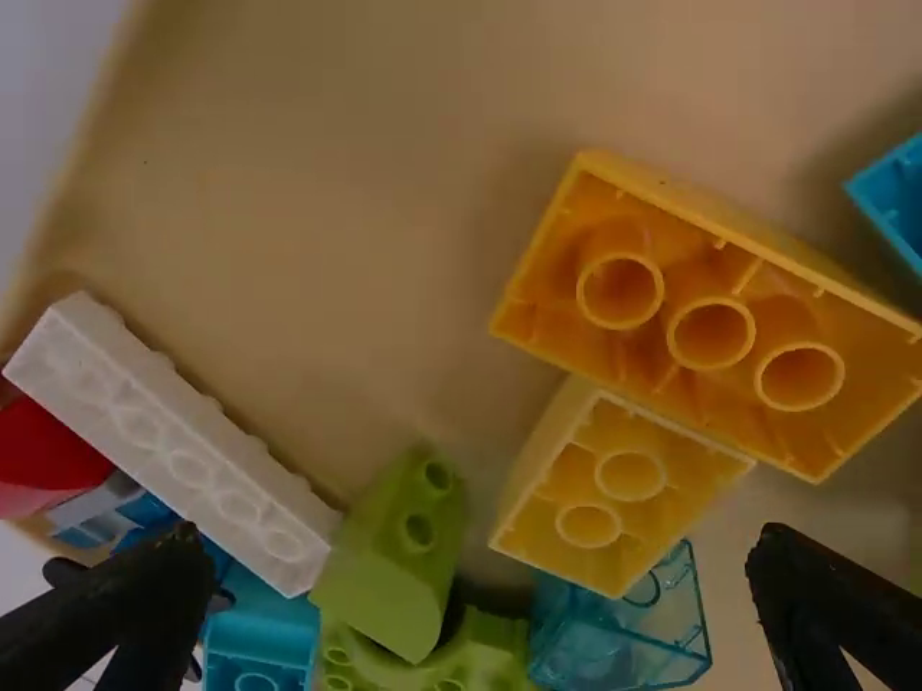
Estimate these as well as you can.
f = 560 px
Query: What depth would a depth sensor at the camera report for the orange-yellow block located at (679, 360)?
[a] 3.6 inches [b] 5.5 inches
Result: [a] 3.6 inches
Query: Which one, up or down in the camera frame, makes the tool point straight at the orange-yellow block located at (679, 360)?
[a] down [b] up
Result: [b] up
Query: Gripper aimed at the smaller yellow block located at (647, 526), within 0.86 inches?
[a] No [b] Yes
Result: [a] No
Query: Looking at the image, how far left or right of the fingertips is the orange-yellow block located at (679, 360)?
[a] 1.3 inches to the right [b] 1.3 inches to the left
Result: [a] 1.3 inches to the right
